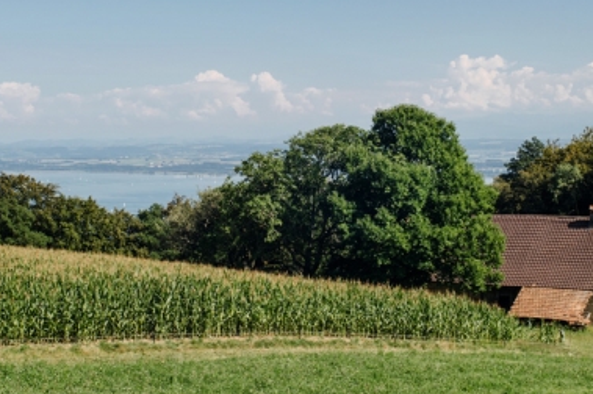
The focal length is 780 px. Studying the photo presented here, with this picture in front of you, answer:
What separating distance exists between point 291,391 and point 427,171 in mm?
28248

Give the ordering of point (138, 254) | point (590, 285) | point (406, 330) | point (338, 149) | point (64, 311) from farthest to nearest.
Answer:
point (138, 254)
point (338, 149)
point (590, 285)
point (406, 330)
point (64, 311)

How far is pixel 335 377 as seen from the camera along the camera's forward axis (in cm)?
2325

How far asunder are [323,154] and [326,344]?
2146 centimetres

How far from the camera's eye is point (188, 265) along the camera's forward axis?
41118 mm

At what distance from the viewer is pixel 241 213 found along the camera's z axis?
5219 centimetres

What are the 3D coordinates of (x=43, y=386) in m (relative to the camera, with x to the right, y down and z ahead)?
(-6.48, 4.86, 20.95)

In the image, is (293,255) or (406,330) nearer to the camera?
(406,330)

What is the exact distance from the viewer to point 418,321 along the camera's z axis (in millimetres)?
36070

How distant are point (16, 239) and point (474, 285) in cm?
3367

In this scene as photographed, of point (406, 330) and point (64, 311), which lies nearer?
point (64, 311)

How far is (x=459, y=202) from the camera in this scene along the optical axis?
46017 mm

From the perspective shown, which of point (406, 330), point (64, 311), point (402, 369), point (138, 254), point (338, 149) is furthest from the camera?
point (138, 254)

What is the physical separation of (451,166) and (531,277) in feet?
26.8

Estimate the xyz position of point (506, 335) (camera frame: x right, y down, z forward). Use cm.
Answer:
(999, 657, 3711)

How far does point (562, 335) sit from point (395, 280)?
40.8 feet

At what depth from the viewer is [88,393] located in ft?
66.7

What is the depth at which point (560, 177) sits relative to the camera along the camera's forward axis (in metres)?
66.3

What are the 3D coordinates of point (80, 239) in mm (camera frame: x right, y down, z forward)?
(-16397, 3215, 61193)

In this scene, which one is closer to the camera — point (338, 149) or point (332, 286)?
point (332, 286)

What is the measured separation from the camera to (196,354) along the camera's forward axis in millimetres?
28789

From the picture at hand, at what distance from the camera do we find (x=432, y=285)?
46.5m

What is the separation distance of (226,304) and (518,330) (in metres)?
14.7
